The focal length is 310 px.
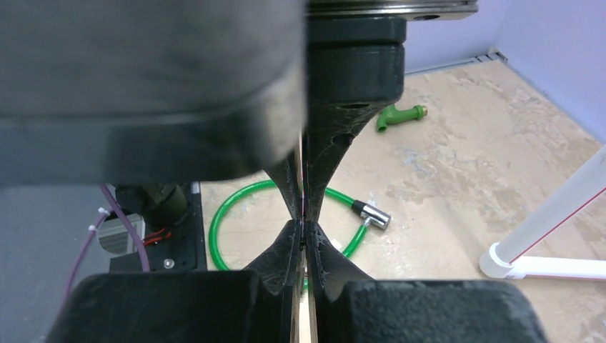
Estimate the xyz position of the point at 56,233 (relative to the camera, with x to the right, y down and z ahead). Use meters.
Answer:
(-0.376, 0.086, 0.456)

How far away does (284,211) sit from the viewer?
1.570ft

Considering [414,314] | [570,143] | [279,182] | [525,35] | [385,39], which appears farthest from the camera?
[525,35]

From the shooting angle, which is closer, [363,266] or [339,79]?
[339,79]

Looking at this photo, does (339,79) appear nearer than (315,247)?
Yes

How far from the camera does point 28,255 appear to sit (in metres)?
0.436

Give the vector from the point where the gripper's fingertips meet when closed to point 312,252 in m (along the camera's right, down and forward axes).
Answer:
(0.003, -0.002, -0.049)

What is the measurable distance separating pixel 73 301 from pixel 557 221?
1.188 feet

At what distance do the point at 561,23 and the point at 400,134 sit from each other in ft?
1.308

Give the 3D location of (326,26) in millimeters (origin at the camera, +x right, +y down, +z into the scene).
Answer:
(4, -34, 70)

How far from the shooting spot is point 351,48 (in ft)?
0.238

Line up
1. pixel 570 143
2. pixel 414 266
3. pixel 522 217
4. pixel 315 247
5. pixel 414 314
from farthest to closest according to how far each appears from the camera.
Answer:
pixel 570 143, pixel 522 217, pixel 414 266, pixel 315 247, pixel 414 314

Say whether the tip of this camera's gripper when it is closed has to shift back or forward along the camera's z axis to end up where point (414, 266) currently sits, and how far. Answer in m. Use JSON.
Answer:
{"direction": "forward", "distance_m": 0.270}

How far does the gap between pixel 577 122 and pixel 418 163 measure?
0.365 m

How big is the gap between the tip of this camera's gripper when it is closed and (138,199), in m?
0.307

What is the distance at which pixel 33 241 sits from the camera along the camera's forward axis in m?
0.448

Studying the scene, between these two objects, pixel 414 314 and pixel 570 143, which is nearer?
pixel 414 314

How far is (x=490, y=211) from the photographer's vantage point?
1.538ft

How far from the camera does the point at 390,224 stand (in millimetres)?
460

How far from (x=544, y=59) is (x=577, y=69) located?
0.074m

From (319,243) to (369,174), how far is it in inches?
16.62

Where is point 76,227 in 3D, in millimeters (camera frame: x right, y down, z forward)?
(-350, 78, 461)

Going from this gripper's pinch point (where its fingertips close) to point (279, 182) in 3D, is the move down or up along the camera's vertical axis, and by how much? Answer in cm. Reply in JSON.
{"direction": "up", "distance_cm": 2.3}

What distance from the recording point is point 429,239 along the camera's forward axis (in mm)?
443

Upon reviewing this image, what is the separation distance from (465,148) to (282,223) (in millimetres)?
350

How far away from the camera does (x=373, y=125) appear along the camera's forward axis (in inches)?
23.35

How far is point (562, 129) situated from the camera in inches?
22.55
